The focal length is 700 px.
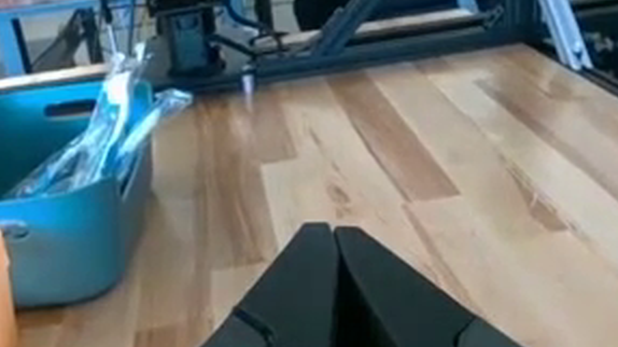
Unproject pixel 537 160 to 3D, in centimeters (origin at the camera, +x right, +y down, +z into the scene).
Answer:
(16.8, -1.0, 52.7)

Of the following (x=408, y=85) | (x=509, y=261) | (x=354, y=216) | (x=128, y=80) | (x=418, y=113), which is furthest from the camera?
(x=408, y=85)

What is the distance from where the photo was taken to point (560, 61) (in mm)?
716

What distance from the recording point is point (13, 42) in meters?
1.697

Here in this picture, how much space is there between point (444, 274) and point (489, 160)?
6.08 inches

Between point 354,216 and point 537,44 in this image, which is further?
point 537,44

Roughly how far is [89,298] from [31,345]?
4.4cm

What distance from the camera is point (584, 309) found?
0.370m

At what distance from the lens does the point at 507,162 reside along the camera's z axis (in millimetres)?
529

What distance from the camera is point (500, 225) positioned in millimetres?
452

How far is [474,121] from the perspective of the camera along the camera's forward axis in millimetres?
602

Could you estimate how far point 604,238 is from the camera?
42.7cm

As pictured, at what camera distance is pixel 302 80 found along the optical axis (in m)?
0.749

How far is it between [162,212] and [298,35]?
0.389 m

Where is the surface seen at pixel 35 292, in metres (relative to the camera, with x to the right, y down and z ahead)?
(-0.160, 0.069, 0.401)

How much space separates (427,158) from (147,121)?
0.217 meters

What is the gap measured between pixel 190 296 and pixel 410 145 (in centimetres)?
24.0

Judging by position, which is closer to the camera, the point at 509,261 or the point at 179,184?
the point at 509,261

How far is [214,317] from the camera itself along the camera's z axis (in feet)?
1.294

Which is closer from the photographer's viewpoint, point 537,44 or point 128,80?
point 128,80

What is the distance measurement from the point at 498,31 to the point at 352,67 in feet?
0.549

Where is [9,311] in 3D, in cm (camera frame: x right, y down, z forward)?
(-16.5, 7.6, 37.6)

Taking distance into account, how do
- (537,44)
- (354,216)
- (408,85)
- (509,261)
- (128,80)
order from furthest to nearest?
(537,44) → (408,85) → (128,80) → (354,216) → (509,261)
